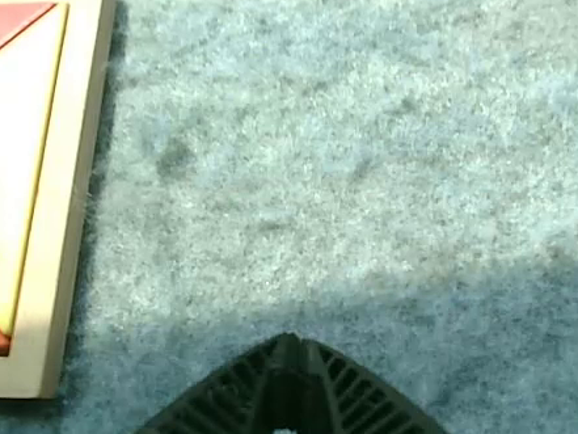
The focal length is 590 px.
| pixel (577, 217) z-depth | 14.9cm |
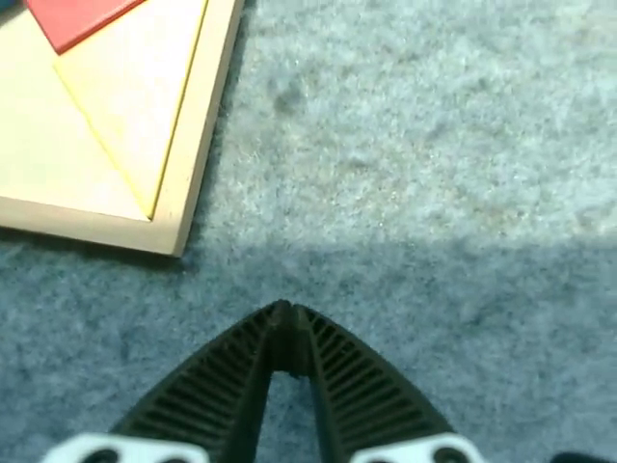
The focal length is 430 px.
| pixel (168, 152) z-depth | 14.3cm |
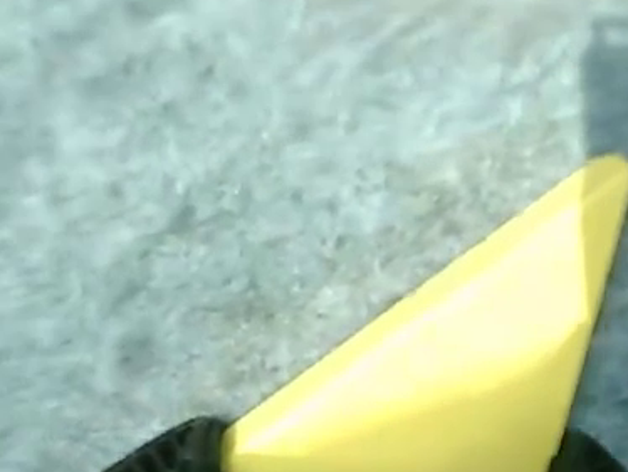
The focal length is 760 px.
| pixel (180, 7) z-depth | 9.5cm |
